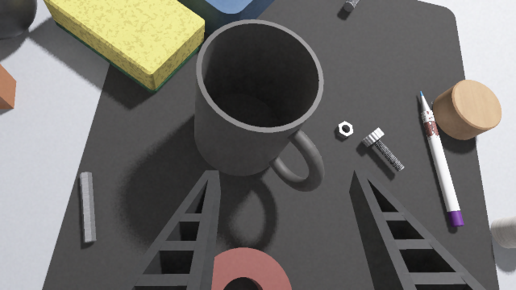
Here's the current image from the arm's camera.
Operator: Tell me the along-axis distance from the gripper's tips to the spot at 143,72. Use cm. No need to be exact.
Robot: Around 15 cm
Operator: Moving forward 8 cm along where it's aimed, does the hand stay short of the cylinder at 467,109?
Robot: Yep
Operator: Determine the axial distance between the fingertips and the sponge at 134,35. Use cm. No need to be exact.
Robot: Around 17 cm
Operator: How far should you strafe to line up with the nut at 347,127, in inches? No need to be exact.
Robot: 3 in right
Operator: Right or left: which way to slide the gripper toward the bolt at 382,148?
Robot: Right
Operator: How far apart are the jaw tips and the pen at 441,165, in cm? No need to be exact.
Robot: Around 24 cm
